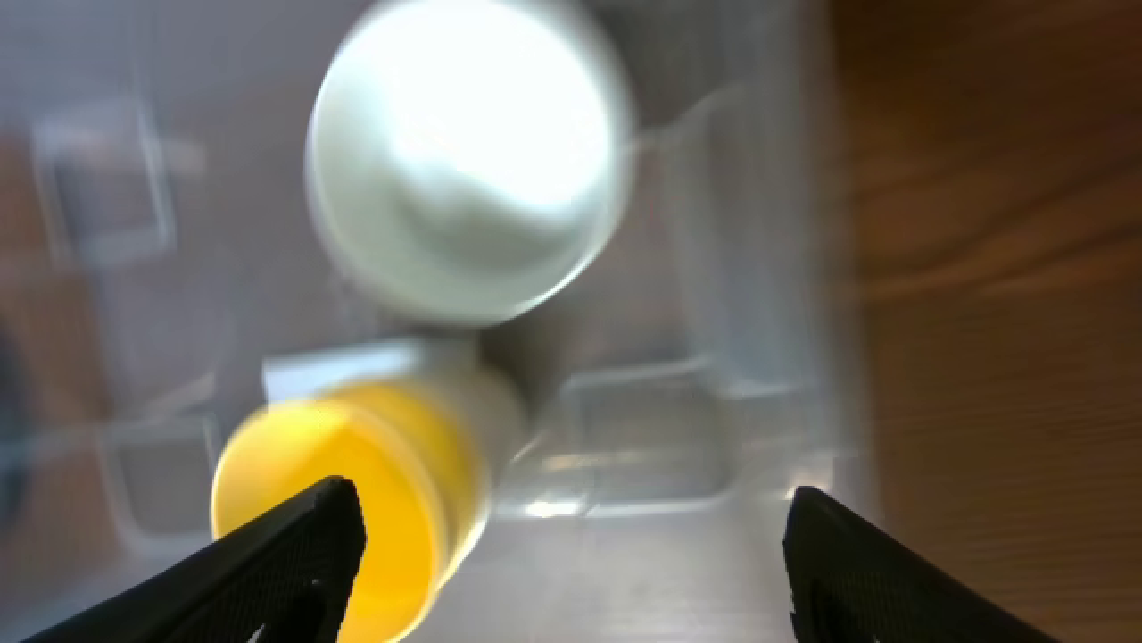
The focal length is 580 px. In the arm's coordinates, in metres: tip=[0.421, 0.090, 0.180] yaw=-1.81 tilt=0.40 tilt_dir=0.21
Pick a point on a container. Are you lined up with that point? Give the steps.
Container: pixel (680, 365)
Where the gripper would land: (638, 365)
Error right in the image ~ 0.019 m
Error up in the image ~ 0.001 m
Image right, in the arm's axes = (cos(yaw), sin(yaw)) = (cos(-1.81), sin(-1.81)) = (-0.237, -0.972)
Image up, in the arm's axes = (-sin(yaw), cos(yaw)) = (0.972, -0.237)
Move = error right * image right + error up * image up = 0.019 * (-0.237, -0.972) + 0.001 * (0.972, -0.237) = (-0.004, -0.019) m
Goal = tip + move = (0.421, 0.090) + (-0.004, -0.019) = (0.417, 0.071) m
Length of the move = sqrt((-0.004)**2 + (-0.019)**2) = 0.019 m
Lined up (within 0.02 m)? 0.019 < 0.02, so yes
